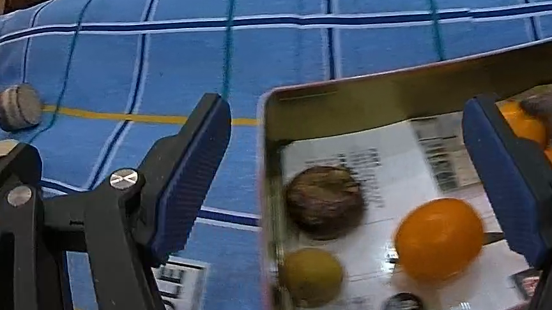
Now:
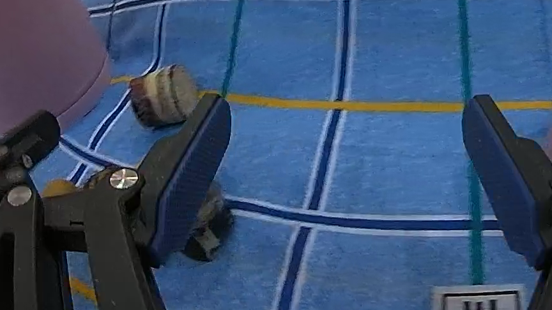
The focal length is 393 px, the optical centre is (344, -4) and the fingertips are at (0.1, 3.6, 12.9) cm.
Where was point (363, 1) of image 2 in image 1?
[155, 35]
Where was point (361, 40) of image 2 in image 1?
[152, 66]
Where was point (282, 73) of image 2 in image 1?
[96, 92]
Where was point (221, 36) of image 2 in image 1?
[61, 63]
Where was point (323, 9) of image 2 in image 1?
[129, 41]
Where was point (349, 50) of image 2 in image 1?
[142, 74]
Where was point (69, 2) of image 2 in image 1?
out of view
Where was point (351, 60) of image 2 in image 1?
[142, 82]
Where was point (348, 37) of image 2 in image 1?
[142, 64]
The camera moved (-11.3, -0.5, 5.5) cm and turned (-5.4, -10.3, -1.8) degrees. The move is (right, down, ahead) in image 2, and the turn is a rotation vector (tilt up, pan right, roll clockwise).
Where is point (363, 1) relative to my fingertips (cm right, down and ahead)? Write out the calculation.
In image 1: (155, 35)
Lens distortion: too large to triangulate
Depth by eye ≈ 26.6 cm
Right of the camera = (x - centre x) * depth / focal length = (363 - 344) * 26.6 / 393 = 1.3 cm
Down from the camera = (y - centre y) * depth / focal length = (1 - (-4)) * 26.6 / 393 = 0.3 cm
From the fingertips = (right, down, depth) - fingertips = (1.3, 0.3, 26.6) - (0.1, 3.6, 12.9) = (1.2, -3.3, 13.7) cm
Would closing now pinch that exact spot? no
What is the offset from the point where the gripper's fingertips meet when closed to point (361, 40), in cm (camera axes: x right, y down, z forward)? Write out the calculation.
In image 1: (152, 66)
Lens distortion: too large to triangulate
Depth by eye ≈ 25.5 cm
Right of the camera = (x - centre x) * depth / focal length = (361 - 344) * 25.5 / 393 = 1.1 cm
Down from the camera = (y - centre y) * depth / focal length = (40 - (-4)) * 25.5 / 393 = 2.9 cm
From the fingertips = (right, down, depth) - fingertips = (1.1, 2.9, 25.5) - (0.1, 3.6, 12.9) = (1.0, -0.7, 12.6) cm
Would closing now pinch that exact spot? no
